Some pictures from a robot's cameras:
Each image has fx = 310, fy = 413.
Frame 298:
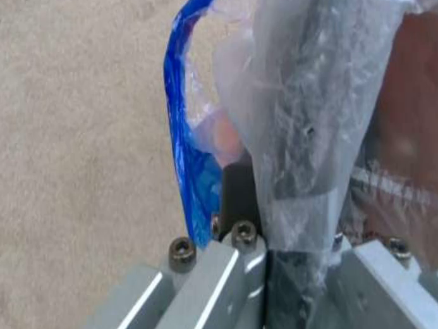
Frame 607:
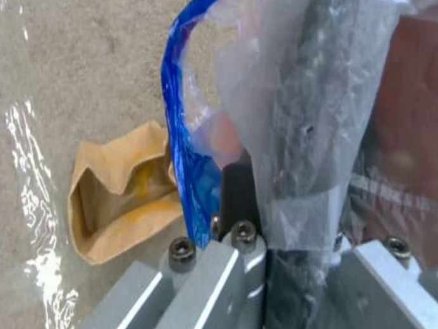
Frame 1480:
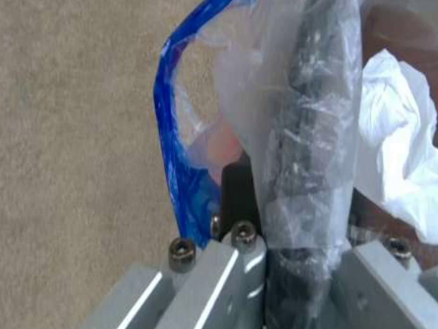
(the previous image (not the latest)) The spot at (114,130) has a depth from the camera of 43.6 centimeters.
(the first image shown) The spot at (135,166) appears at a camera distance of 45.9 centimeters.
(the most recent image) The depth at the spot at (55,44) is 41.7 centimeters.
